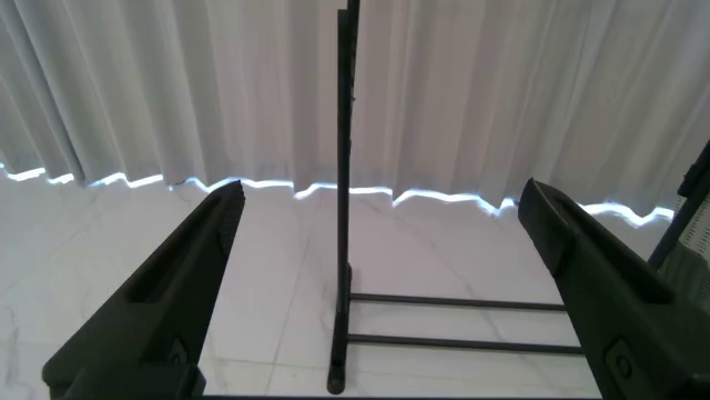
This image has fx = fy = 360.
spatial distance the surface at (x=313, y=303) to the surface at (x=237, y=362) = 0.26 m
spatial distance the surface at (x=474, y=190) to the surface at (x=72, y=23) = 1.66 m
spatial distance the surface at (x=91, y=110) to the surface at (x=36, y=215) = 0.45 m
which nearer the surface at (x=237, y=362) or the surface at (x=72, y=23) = the surface at (x=237, y=362)
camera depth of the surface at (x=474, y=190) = 1.57 m
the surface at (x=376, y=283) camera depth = 1.12 m
